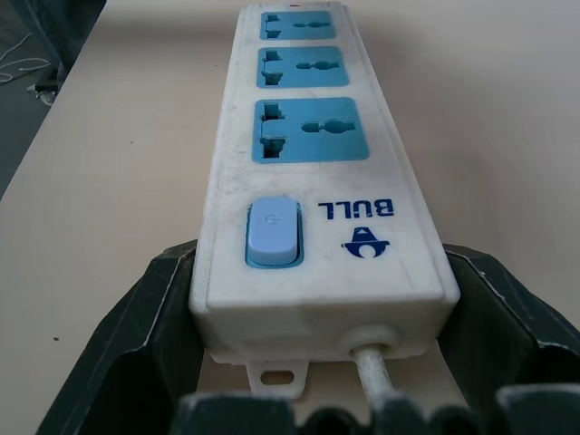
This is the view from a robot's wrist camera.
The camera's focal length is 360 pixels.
<question>How long would a straight line from the switch seen at x=273, y=233 to point x=361, y=110 be?
A. 10.5 cm B. 5.7 cm</question>
<answer>B</answer>
<question>Work out how far the switch seen at x=273, y=233 is from the camera's viewpoint.
A. 7.6 cm B. 3.6 cm</question>
<answer>A</answer>
<question>Let me know how far beyond point x=276, y=175 point x=305, y=16 sits along the viewing direction.
A. 12.1 cm B. 6.7 cm</question>
<answer>B</answer>
<question>distance from camera to point x=240, y=241?
A. 31.1 cm B. 12.4 cm C. 7.8 cm D. 19.6 cm</question>
<answer>C</answer>
<question>Looking at this photo, is point x=361, y=110 or point x=291, y=202 farther from where the picture was taken?
A. point x=361, y=110 B. point x=291, y=202</question>
<answer>A</answer>
<question>Who is nearer to the camera, point x=333, y=289 or point x=316, y=375?
A. point x=316, y=375 B. point x=333, y=289</question>
<answer>B</answer>
<question>Quick check: how far is point x=305, y=16 from point x=291, y=202?
A. 16.5 cm B. 5.8 cm C. 11.6 cm D. 8.2 cm</question>
<answer>C</answer>
